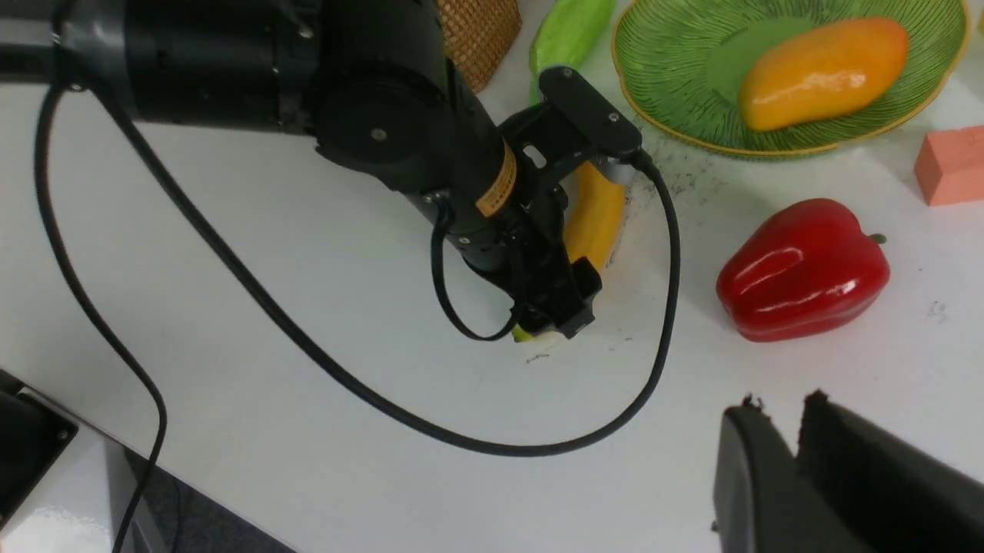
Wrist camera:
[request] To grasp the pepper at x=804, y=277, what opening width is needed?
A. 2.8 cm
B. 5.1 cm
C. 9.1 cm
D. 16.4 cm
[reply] C.
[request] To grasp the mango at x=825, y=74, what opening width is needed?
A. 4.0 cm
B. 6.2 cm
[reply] B.
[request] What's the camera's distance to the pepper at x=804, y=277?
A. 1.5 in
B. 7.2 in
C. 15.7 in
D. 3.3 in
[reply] C.
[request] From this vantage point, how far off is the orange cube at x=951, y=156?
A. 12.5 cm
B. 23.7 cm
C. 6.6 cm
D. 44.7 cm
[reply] D.
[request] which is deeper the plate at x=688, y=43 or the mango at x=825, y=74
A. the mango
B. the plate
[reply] B.
